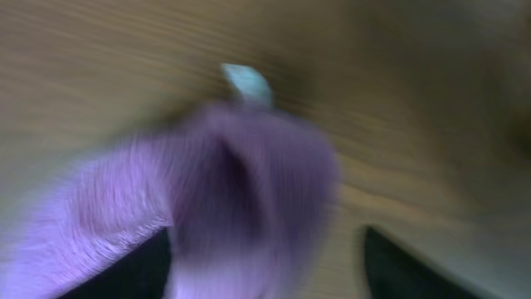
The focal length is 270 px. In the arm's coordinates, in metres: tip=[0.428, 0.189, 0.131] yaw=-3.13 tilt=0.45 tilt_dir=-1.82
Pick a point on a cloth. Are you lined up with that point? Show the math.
Cloth: pixel (226, 178)
Where the gripper would land: (244, 190)
Error right in the picture ≈ -0.015 m
Error up in the picture ≈ 0.010 m
Picture right, in the arm's axes = (cos(yaw), sin(yaw)) = (cos(-3.13), sin(-3.13)) = (-1.000, -0.012)
Picture up, in the arm's axes = (-sin(yaw), cos(yaw)) = (0.012, -1.000)
Move = error right * picture right + error up * picture up = -0.015 * (-1.000, -0.012) + 0.010 * (0.012, -1.000) = (0.015, -0.010) m
Target = tip + move = (0.428, 0.189) + (0.015, -0.010) = (0.443, 0.179) m
Distance to move = sqrt(0.015^2 + (-0.010)^2) = 0.018 m
Lined up (within 0.02 m)? 0.018 < 0.02, so yes
